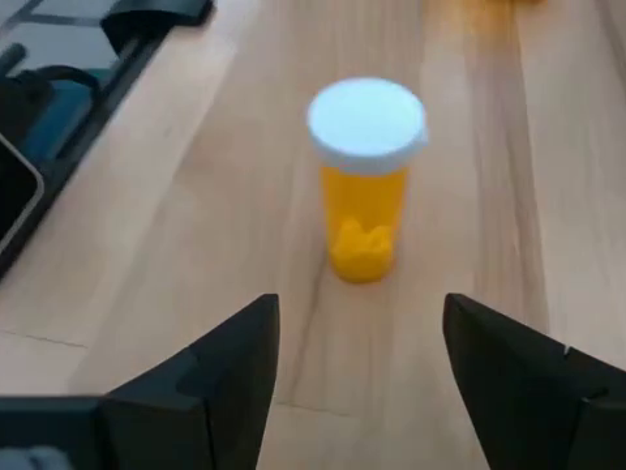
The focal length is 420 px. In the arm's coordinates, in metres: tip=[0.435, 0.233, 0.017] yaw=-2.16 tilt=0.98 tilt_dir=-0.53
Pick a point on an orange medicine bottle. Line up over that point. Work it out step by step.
Orange medicine bottle: pixel (365, 115)
Going straight down, the gripper lands at: (361, 342)
Offset right in the picture: about 0.004 m
Offset up in the picture: about 0.029 m
Picture right, in the arm's axes = (cos(yaw), sin(yaw)) = (cos(-2.16), sin(-2.16)) = (-0.556, -0.831)
Picture up, in the arm's axes = (-sin(yaw), cos(yaw)) = (0.831, -0.556)
Move = offset right * picture right + offset up * picture up = 0.004 * (-0.556, -0.831) + 0.029 * (0.831, -0.556) = (0.022, -0.019) m
Target = tip + move = (0.435, 0.233) + (0.022, -0.019) = (0.457, 0.214) m
Distance to move = sqrt(0.022^2 + (-0.019)^2) = 0.029 m
Lined up before moving (within 0.02 m)? 0.029 >= 0.02, so no
